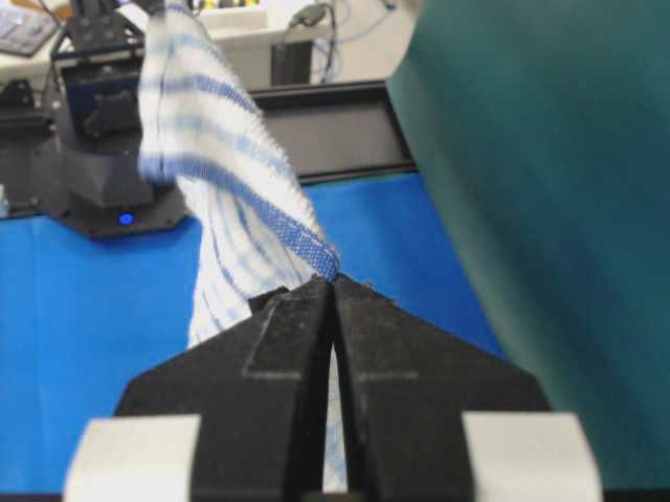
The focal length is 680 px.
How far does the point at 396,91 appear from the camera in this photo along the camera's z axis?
0.895 meters

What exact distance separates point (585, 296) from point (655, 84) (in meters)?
0.181

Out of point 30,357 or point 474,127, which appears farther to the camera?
point 474,127

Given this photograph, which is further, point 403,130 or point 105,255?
point 403,130

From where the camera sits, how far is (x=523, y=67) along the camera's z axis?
63.6 cm

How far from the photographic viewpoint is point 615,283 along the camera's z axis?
0.543 metres

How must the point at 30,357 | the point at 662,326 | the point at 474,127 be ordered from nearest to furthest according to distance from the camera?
the point at 662,326 → the point at 30,357 → the point at 474,127

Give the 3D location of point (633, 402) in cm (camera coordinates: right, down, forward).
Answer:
(23.7, 11.0, 53.2)

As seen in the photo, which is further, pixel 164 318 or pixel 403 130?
pixel 403 130

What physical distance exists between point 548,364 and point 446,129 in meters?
0.300

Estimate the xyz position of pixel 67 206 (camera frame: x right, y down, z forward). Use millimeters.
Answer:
(-272, -57, 704)

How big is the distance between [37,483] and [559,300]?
0.466m

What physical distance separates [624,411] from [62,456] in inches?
17.97

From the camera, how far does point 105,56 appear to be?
0.660 metres

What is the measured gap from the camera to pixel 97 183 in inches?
27.03

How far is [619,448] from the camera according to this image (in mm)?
550

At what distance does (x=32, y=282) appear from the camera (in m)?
0.660

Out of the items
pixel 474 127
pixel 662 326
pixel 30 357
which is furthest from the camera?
pixel 474 127

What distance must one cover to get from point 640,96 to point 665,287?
0.466 ft

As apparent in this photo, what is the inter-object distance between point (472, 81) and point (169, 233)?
14.18 inches

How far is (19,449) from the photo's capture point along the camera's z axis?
55.6 centimetres

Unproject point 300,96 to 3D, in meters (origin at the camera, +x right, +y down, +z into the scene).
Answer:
(-0.038, -0.212, 0.876)

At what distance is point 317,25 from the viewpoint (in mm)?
1082
